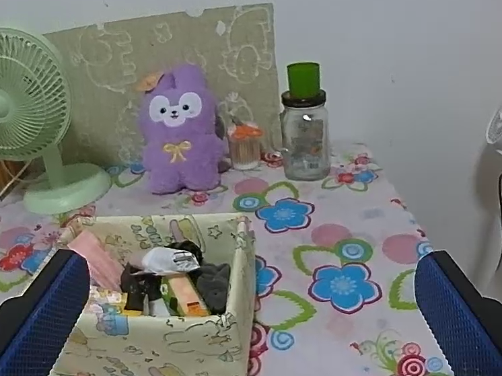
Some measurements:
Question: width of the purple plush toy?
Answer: around 12.4 cm

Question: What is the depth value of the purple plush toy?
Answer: around 67.7 cm

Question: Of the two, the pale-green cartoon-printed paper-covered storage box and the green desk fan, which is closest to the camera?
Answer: the pale-green cartoon-printed paper-covered storage box

